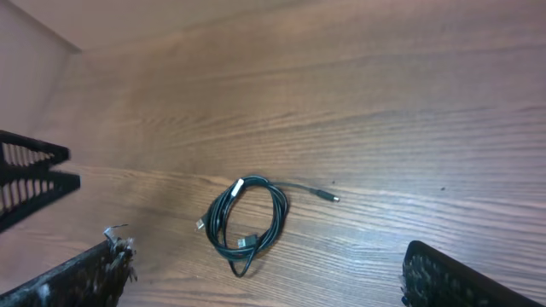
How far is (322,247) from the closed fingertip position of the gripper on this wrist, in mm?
300

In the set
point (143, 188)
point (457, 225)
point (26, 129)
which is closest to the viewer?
point (457, 225)

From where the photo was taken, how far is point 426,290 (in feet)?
0.273

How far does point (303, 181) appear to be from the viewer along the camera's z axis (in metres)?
0.417

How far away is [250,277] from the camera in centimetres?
39.7

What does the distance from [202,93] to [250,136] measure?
0.173m

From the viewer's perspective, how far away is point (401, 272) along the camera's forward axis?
1.061ft

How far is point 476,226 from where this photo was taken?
0.310m

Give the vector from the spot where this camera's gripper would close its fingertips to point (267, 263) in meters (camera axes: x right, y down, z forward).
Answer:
(-0.004, 0.124, 0.299)

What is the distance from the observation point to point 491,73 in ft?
1.183

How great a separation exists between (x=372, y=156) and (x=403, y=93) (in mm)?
106

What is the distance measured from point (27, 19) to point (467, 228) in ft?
3.914

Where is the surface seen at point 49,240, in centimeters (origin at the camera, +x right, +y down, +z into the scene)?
(-49.9, 19.9, 62.0)

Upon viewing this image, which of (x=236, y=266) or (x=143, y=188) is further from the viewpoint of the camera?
(x=143, y=188)

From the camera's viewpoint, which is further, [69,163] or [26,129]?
[26,129]

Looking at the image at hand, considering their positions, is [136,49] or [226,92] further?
[136,49]

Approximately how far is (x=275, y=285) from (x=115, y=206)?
385 millimetres

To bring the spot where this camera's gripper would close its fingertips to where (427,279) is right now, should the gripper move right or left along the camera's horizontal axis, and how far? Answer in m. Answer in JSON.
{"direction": "right", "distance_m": 0.047}

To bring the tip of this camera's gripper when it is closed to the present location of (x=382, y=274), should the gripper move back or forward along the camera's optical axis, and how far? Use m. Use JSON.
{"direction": "forward", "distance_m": 0.236}

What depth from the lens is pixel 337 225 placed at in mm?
373

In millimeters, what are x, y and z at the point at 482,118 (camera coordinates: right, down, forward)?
(267, -42, 346)

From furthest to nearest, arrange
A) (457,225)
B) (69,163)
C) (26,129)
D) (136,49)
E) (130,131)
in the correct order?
(26,129), (136,49), (69,163), (130,131), (457,225)

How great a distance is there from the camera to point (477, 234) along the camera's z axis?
30.7 centimetres

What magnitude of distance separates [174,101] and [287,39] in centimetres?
27.9

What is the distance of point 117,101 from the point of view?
27.94 inches

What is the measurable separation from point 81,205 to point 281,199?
491 millimetres

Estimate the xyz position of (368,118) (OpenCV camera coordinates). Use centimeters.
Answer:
(14.5, -4.9, 40.9)
